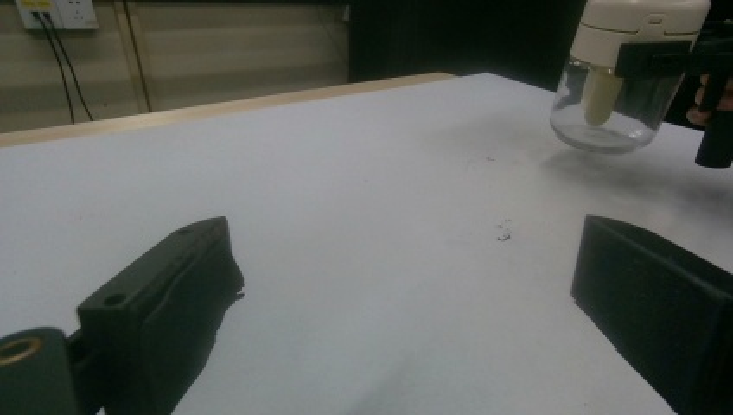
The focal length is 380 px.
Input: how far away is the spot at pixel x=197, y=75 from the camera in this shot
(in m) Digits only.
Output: 1.405
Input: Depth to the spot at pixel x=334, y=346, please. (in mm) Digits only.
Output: 178
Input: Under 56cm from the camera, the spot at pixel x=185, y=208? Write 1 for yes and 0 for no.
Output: 1
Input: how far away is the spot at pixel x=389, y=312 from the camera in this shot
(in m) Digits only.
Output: 0.198
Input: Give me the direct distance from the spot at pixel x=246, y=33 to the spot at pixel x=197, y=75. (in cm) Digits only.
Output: 24.5
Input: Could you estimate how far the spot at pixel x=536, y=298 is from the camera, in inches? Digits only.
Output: 8.5
